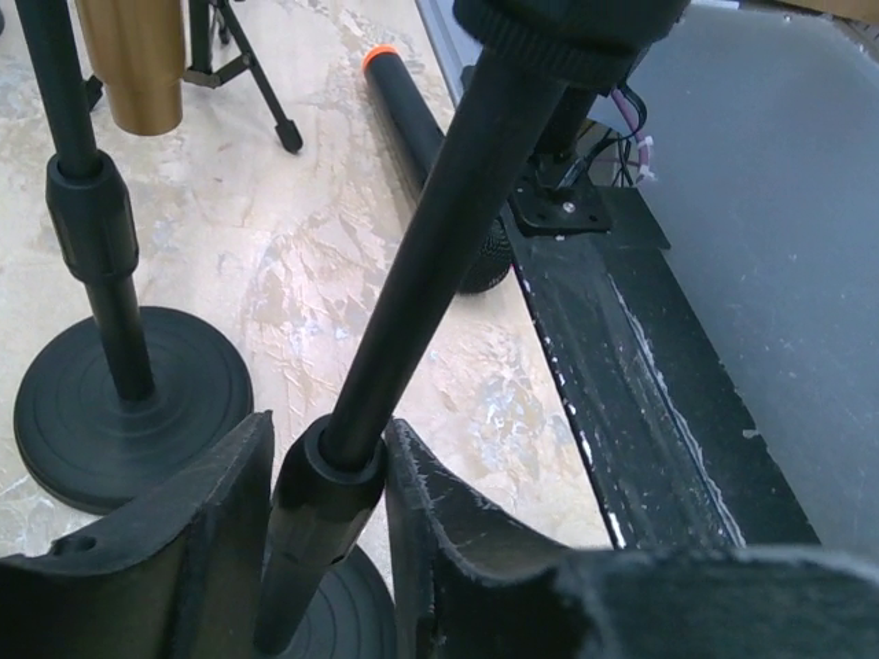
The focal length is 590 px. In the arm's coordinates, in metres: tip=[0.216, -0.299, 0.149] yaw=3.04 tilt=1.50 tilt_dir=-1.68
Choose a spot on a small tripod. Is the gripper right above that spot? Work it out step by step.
Small tripod: at (202, 76)
Spot straight below the gripper: (300, 581)
Error right in the image ≈ -0.092 m
Error up in the image ≈ 0.338 m
Image right, in the arm's axes = (cos(yaw), sin(yaw)) = (cos(3.04), sin(3.04)) = (-0.995, 0.101)
Image up, in the arm's axes = (-sin(yaw), cos(yaw)) = (-0.101, -0.995)
Move = error right × image right + error up × image up = -0.092 × (-0.995, 0.101) + 0.338 × (-0.101, -0.995) = (0.057, -0.346) m
New position = tip + move = (0.216, -0.299) + (0.057, -0.346) = (0.273, -0.645) m
Length of the move = √(0.057² + (-0.346)²) = 0.351 m
Lined up (within 0.02 m)? 0.351 ≥ 0.02, so no
